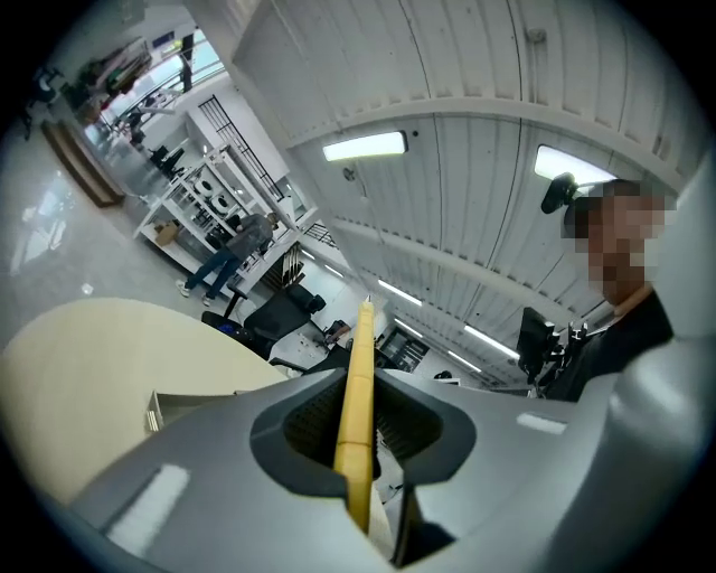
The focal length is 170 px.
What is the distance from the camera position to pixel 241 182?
649.6 centimetres

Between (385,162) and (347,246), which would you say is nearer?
(385,162)

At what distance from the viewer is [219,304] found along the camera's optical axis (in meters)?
2.33

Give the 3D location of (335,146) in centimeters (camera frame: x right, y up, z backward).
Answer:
(-26.4, 162.6, -163.3)

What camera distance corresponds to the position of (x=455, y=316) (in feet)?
12.11

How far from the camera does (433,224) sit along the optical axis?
216.1cm

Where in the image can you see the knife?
(358, 393)

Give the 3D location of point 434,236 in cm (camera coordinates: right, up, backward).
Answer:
(114.3, 72.7, -233.9)

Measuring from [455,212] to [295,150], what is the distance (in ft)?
10.21

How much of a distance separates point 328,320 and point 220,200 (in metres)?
4.41

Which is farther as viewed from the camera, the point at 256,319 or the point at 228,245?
the point at 228,245

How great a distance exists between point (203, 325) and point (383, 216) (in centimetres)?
284.3

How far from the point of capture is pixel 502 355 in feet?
10.86

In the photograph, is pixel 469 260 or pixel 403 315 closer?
pixel 469 260

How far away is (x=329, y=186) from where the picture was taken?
10.102 ft

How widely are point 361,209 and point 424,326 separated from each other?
4.37 meters

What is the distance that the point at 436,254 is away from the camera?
96.86 inches

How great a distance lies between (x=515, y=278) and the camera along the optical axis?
174.9 centimetres
